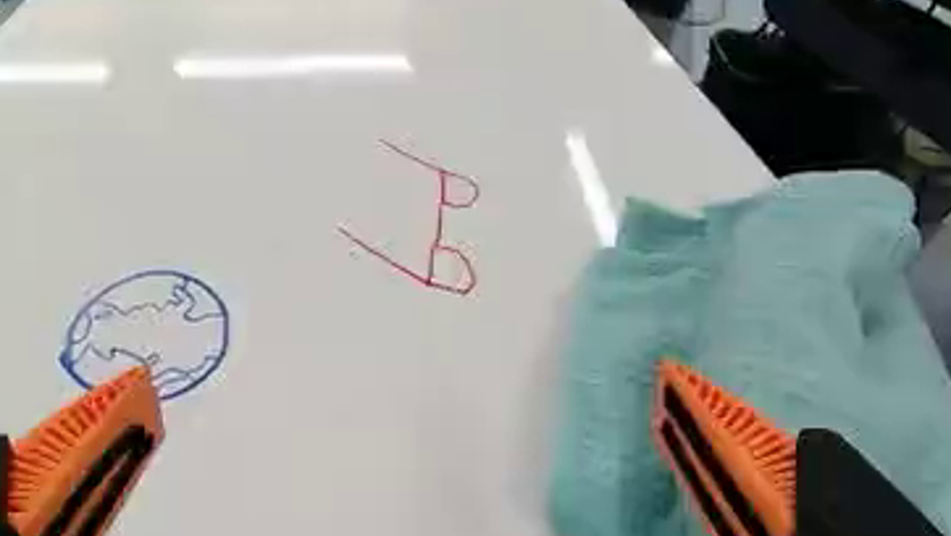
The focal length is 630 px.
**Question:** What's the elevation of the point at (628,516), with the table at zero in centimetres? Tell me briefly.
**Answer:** It's 1.7 centimetres up.

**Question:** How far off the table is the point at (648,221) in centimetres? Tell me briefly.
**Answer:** Its height is 1.6 centimetres.

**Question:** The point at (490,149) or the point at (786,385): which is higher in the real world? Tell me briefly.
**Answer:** It's the point at (786,385).

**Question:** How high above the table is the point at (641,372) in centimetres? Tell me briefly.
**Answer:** Its height is 1.9 centimetres.

